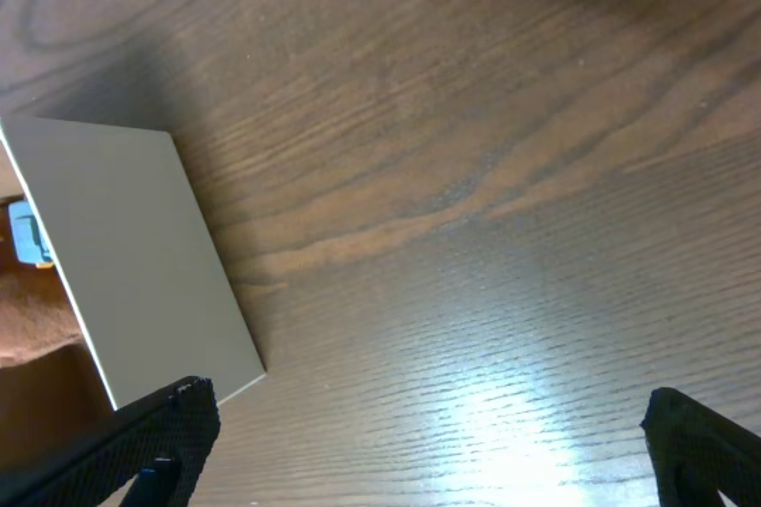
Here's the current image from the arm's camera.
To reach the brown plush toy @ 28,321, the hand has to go left.
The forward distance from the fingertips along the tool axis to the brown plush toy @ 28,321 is 185 millimeters.
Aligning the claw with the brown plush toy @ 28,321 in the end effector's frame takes 270 millimeters to the left and 99 millimeters down.
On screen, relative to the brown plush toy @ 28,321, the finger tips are lower.
